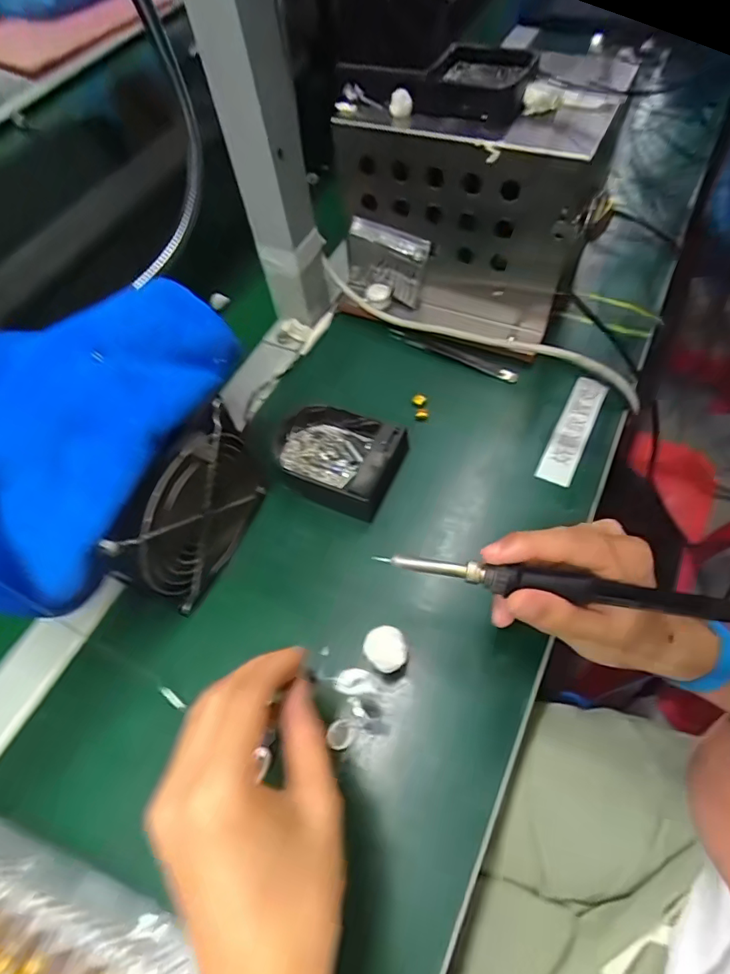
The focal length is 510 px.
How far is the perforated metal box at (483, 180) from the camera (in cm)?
43.8
